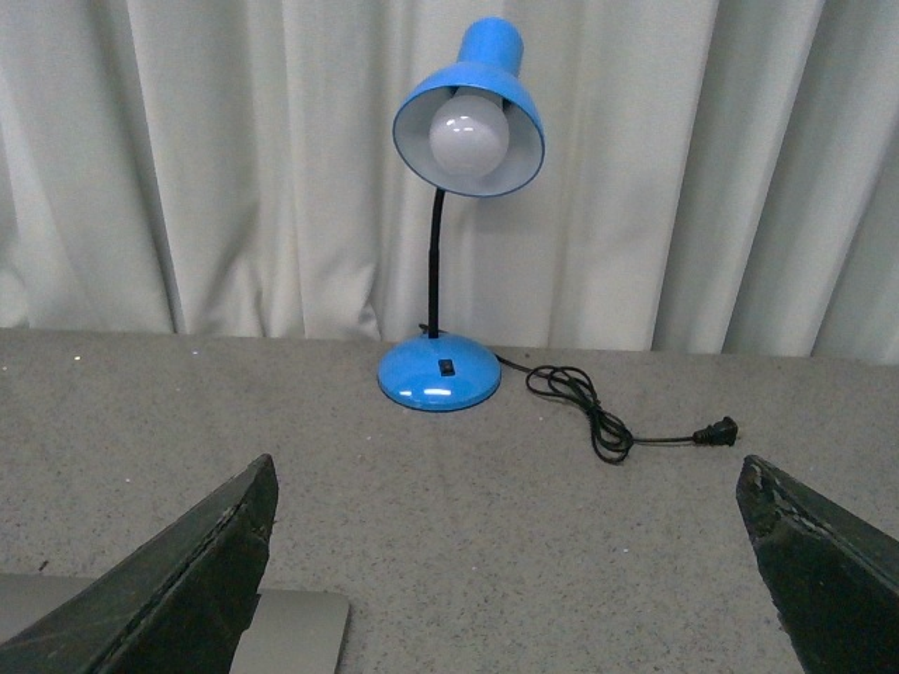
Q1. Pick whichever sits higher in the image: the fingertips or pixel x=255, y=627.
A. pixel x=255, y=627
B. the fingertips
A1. B

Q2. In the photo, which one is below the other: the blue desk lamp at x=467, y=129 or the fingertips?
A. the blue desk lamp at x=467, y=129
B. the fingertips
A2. B

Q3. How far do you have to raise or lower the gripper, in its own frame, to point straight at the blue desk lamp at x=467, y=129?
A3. 0.2 centimetres up.

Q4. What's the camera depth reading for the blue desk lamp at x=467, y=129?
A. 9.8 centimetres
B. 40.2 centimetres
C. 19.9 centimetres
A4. B

